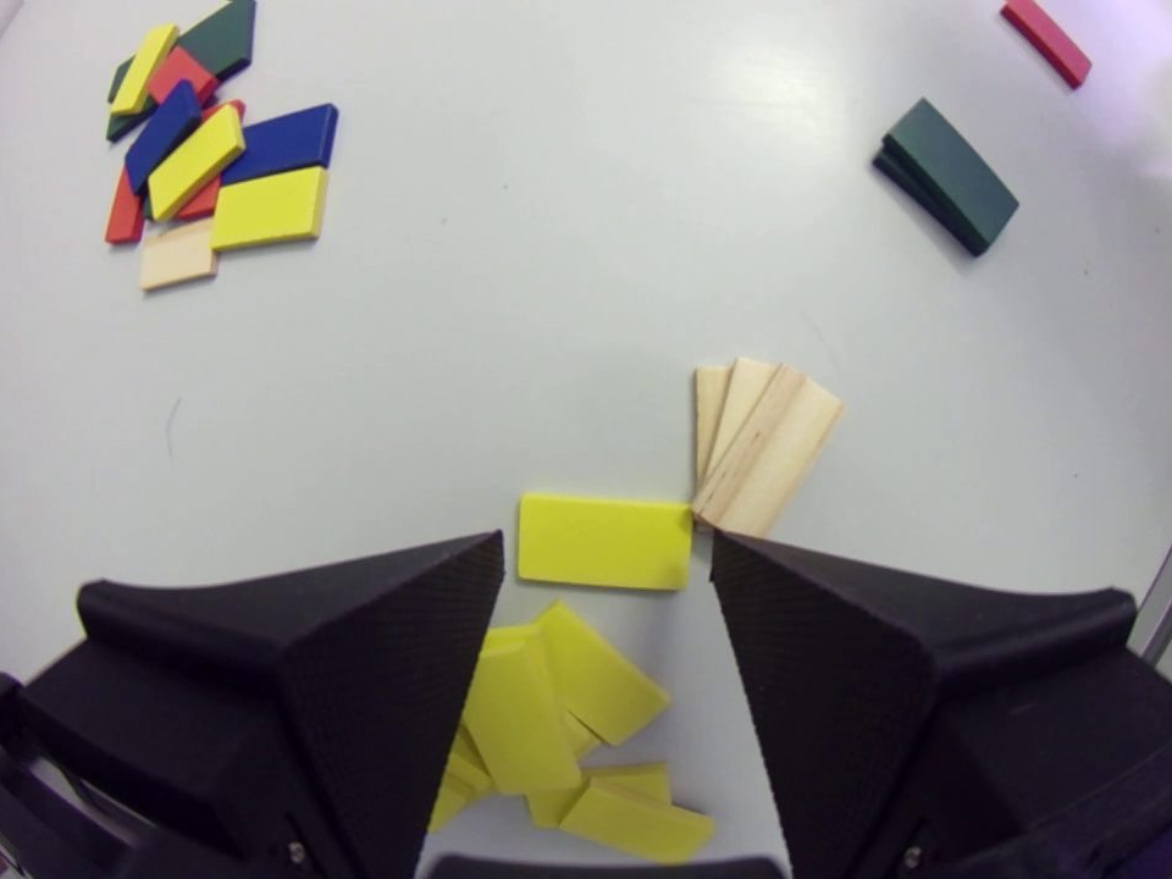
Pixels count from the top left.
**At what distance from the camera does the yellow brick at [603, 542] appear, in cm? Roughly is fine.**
13 cm.

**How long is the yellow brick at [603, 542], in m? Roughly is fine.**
0.04 m.

